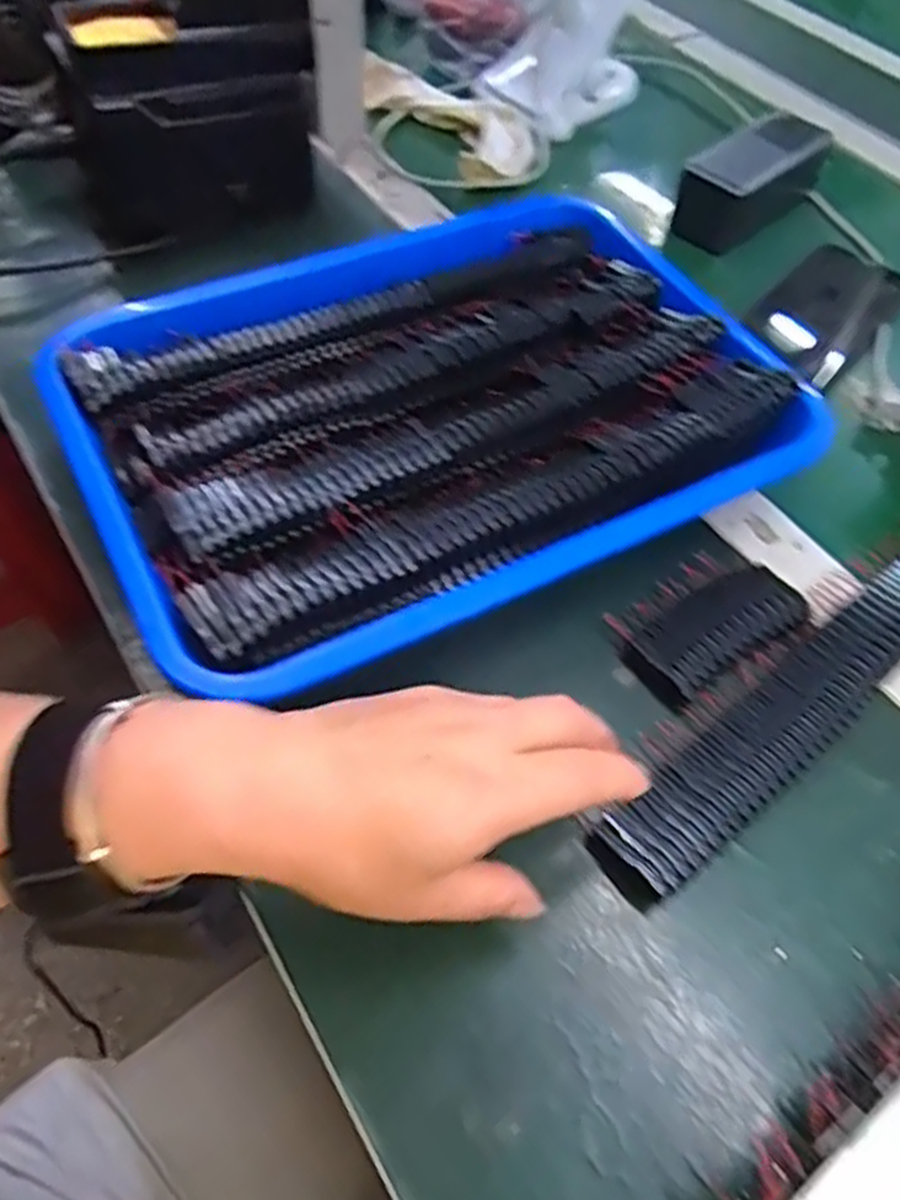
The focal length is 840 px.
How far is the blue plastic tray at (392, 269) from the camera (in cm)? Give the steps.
Opposite edges: (135, 625), (774, 353)
Physical size ≈ 37.1 cm
Size in the image = √((774 - 135)² + (625 - 353)²) = 694 px
Distance = focal length × physical size / size in the image = 840 × 37.1 / 694 = 44.9 cm
